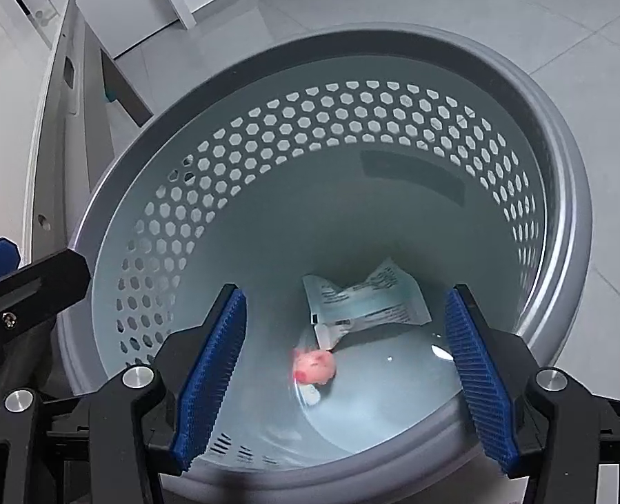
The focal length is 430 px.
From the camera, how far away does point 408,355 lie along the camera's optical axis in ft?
1.18

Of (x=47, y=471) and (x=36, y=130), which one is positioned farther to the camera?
(x=36, y=130)

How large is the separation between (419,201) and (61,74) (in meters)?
0.45

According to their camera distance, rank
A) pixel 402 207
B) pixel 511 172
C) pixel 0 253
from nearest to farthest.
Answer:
pixel 0 253, pixel 511 172, pixel 402 207

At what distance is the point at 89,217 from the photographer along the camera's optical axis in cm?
23.0

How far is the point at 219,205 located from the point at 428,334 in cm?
20.7

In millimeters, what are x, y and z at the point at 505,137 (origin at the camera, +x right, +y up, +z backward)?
(97, 56, -191)

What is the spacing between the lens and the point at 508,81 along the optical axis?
6.47 inches

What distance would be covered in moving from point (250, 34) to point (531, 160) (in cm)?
194.2

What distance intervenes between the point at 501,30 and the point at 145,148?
1443 millimetres

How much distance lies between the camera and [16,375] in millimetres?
176

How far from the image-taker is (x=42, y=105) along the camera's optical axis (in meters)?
0.32

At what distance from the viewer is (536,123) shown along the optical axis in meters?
0.15

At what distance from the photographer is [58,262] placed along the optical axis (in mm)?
126

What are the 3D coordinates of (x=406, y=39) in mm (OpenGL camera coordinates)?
(54, 119, -214)

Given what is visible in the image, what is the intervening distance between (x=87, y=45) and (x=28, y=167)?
66.7cm

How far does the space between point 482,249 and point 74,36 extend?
2.564 feet

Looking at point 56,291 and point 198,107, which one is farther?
point 198,107

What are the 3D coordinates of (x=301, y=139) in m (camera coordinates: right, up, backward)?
(-0.007, 0.082, -0.304)

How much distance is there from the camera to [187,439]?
0.07m

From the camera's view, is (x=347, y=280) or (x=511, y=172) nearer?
(x=511, y=172)

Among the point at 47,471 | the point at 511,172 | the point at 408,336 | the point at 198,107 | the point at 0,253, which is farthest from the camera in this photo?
the point at 408,336

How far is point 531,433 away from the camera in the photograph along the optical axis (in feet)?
0.22
